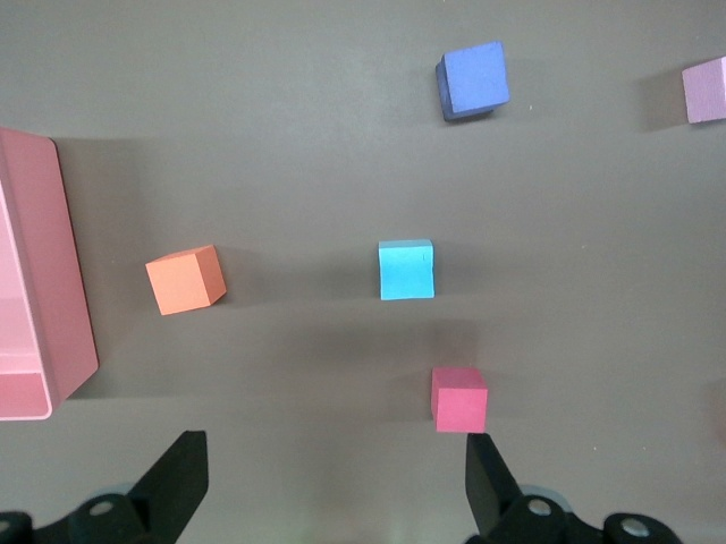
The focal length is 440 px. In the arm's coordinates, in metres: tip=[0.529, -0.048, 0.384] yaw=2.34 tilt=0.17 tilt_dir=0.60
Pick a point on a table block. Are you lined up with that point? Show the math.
Table block: at (187, 280)
Spot straight below the gripper: (366, 246)
Gap right in the image: about -0.199 m
Gap up in the image: about -0.023 m
Image right, in the arm's axes = (cos(yaw), sin(yaw)) = (cos(2.34), sin(2.34)) = (-0.696, 0.718)
Image up, in the arm's axes = (-sin(yaw), cos(yaw)) = (-0.718, -0.696)
Move = gap right * image right + gap up * image up = -0.199 * (-0.696, 0.718) + (-0.023) * (-0.718, -0.696) = (0.155, -0.127) m
New position = tip + move = (0.529, -0.048) + (0.155, -0.127) = (0.684, -0.175) m
Length of the move = sqrt(0.155^2 + (-0.127)^2) = 0.200 m
Lined up (within 0.02 m)? 0.200 >= 0.02, so no
